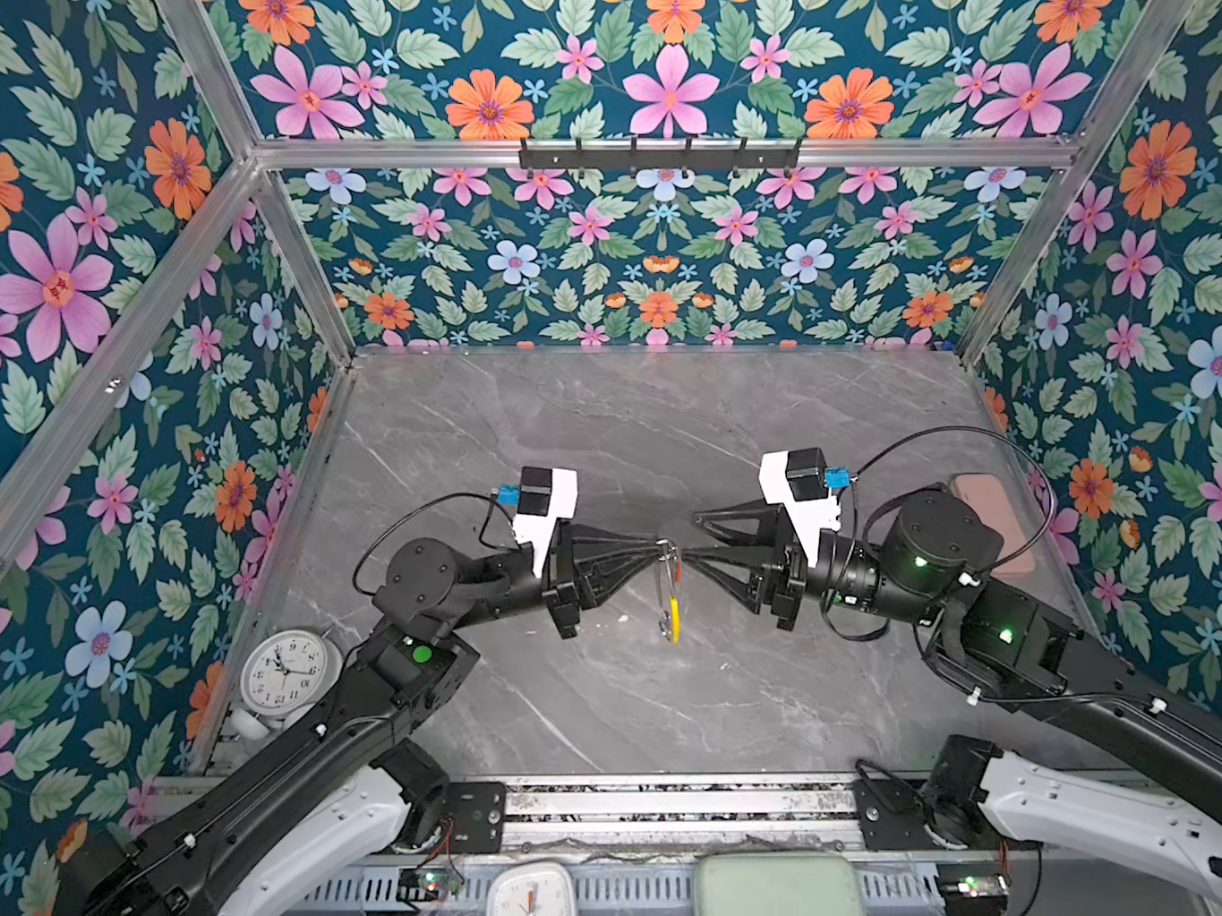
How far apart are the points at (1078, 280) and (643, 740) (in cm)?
91.3
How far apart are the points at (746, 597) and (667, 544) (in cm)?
8.4
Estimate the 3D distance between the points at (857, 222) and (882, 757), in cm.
77.8
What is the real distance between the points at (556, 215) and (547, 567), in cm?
67.0
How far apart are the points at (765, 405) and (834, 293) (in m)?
0.240
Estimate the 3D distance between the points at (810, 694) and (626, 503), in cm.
37.2
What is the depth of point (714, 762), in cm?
79.9
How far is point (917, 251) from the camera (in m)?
1.110
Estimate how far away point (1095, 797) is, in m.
0.566
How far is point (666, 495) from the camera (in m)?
1.054
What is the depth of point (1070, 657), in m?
0.472
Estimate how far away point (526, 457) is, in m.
1.092
